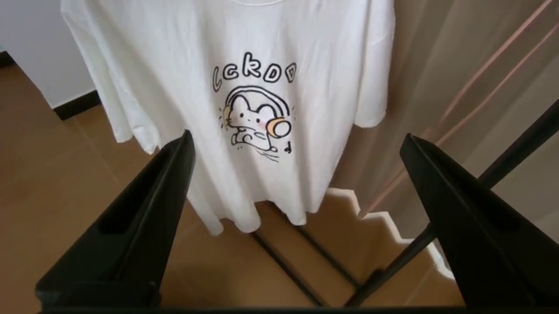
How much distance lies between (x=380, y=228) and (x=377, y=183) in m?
0.21

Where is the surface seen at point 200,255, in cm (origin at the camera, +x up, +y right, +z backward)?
(-39.7, -31.9, -113.6)

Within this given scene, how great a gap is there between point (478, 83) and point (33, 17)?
1701 mm

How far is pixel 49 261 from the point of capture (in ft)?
3.55

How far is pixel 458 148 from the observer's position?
801 mm

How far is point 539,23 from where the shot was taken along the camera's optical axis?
50.7 centimetres

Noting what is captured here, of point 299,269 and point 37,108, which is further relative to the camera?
point 37,108

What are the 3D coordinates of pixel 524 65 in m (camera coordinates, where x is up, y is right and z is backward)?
(0.189, 0.499, -0.564)

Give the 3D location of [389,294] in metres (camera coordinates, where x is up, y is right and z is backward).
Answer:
(-0.517, 0.417, -1.060)

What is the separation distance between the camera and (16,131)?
1472 millimetres

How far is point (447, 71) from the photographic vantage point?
0.67 meters

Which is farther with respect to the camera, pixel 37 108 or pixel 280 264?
pixel 37 108

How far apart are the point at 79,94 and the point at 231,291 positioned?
1.34 meters

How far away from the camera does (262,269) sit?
1.12m

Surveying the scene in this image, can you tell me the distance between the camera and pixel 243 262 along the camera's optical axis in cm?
113.1

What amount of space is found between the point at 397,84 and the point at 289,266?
0.78 meters

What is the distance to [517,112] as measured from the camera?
63.1 cm

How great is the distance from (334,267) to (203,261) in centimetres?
52.2

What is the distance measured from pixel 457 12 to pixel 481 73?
149 mm

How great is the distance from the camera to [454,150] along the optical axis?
809 mm
